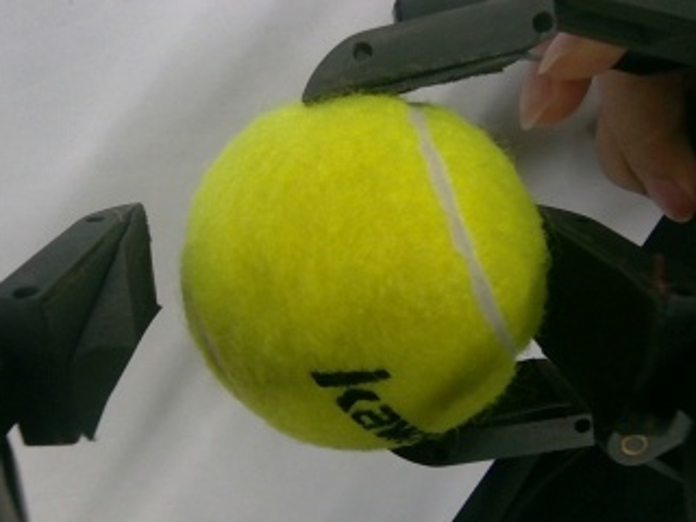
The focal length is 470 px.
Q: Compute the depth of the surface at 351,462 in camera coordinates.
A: 195 mm.
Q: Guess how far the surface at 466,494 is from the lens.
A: 216 mm.
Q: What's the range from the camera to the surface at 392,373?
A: 72 mm.
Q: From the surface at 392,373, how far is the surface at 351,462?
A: 140 mm.
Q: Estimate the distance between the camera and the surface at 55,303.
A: 64 mm.
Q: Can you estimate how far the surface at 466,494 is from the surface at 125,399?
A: 153 mm.
